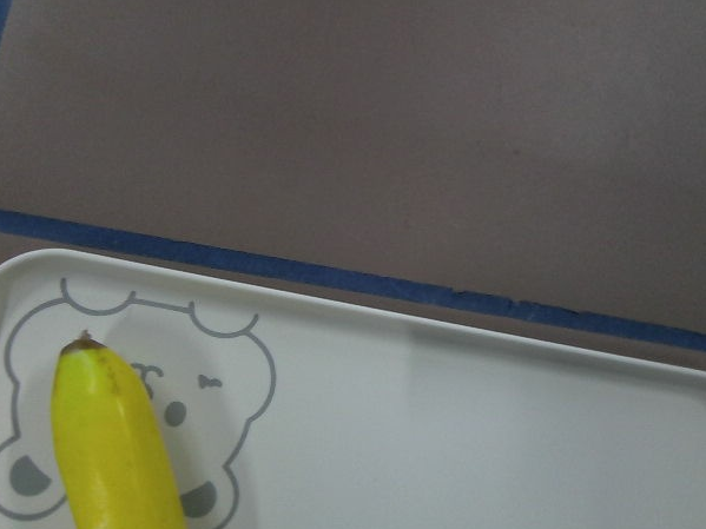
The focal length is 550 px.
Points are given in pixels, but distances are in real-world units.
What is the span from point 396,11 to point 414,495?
0.241 m

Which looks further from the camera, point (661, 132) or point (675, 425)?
point (661, 132)

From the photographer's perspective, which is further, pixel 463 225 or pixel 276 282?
pixel 463 225

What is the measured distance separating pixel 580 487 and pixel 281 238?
0.618 ft

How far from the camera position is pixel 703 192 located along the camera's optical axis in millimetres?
304

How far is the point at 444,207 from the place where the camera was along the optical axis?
0.276 metres

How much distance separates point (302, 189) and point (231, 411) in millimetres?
108

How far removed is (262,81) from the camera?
268mm

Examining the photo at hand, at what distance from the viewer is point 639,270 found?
0.953 ft

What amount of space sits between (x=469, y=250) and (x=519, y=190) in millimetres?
43

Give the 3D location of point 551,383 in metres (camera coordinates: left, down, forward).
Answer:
(-0.098, 0.059, 0.271)

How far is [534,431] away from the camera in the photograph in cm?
26.6

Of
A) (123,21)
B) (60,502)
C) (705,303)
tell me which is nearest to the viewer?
(60,502)

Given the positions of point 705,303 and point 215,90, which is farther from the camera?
point 705,303

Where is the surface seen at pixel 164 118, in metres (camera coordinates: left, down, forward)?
(0.088, -0.069, 0.257)

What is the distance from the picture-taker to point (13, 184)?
0.791ft

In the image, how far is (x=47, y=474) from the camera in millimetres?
226

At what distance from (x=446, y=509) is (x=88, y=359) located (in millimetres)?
169

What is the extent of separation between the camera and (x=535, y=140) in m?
0.290

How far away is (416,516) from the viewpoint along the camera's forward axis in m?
0.250

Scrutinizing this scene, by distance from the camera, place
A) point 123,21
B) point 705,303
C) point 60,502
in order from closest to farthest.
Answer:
point 60,502 → point 123,21 → point 705,303

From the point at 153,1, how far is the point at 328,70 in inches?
3.52

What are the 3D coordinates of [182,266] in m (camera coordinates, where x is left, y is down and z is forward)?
(0.078, 0.001, 0.249)
